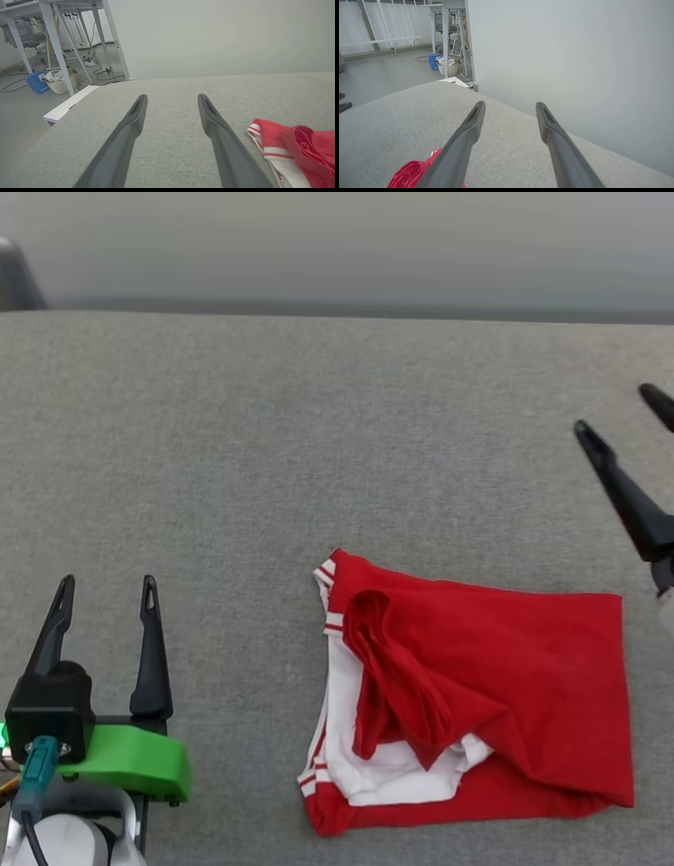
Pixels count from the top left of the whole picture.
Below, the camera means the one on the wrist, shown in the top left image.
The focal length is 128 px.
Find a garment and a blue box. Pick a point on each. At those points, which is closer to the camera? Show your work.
Garment: at (301, 146), depth ≈ 14.0 cm
Blue box: at (35, 82), depth ≈ 125.4 cm
Comparison: 14.0 < 125.4
Closer: garment
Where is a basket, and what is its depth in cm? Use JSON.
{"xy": [61, 83], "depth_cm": 117.6}
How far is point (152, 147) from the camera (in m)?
0.220
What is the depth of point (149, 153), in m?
0.212
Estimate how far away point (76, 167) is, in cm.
20.8
